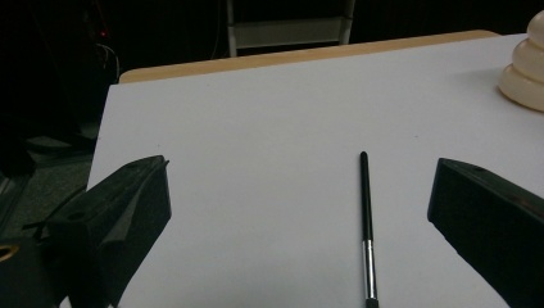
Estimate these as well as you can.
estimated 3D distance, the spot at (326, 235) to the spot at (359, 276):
3.5 cm
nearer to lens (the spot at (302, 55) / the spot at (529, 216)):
the spot at (529, 216)
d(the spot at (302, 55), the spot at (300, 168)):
32.4 cm
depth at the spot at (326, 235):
20.6 cm
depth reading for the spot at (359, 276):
18.3 cm
